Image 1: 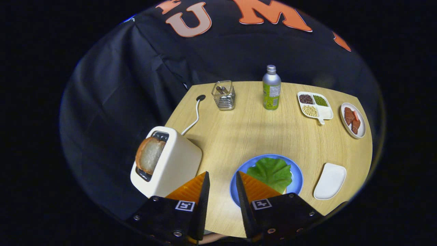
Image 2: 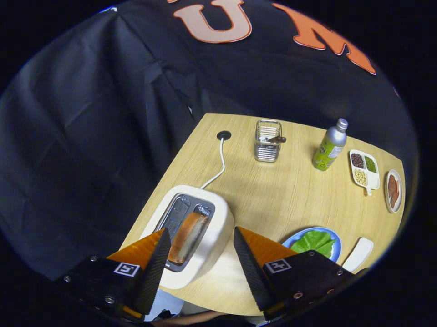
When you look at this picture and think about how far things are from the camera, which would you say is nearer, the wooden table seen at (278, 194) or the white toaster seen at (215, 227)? The white toaster is closer.
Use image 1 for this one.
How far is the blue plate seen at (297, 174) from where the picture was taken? The blue plate seen at (297, 174) sits about 228 mm away.
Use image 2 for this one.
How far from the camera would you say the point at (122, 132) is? Looks like 630 mm.
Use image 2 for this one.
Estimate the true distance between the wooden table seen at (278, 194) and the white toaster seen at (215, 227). My estimate is 246 mm.
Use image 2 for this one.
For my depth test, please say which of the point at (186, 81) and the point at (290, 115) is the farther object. The point at (186, 81) is further away.
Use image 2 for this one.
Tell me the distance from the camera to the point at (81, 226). Estimated at 421 mm.
